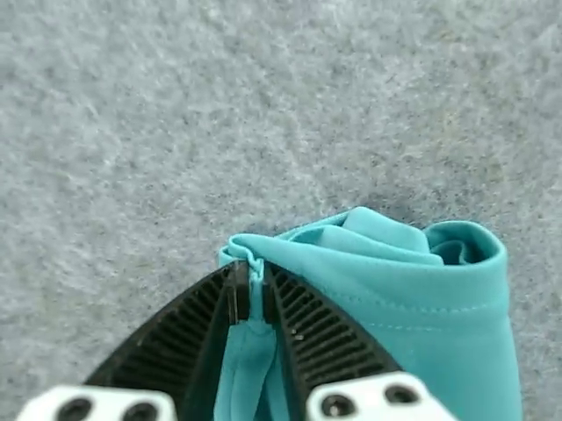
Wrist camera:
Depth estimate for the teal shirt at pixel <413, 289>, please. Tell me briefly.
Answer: Depth: 11.3 cm.
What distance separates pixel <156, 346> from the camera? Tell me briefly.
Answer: Looks like 8.8 cm.
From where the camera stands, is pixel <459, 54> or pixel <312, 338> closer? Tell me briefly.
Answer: Pixel <312, 338>, I think.
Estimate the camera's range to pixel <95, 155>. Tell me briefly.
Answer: 12.2 cm, roughly.
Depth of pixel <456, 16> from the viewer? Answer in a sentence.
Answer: I'd estimate 11.8 cm.
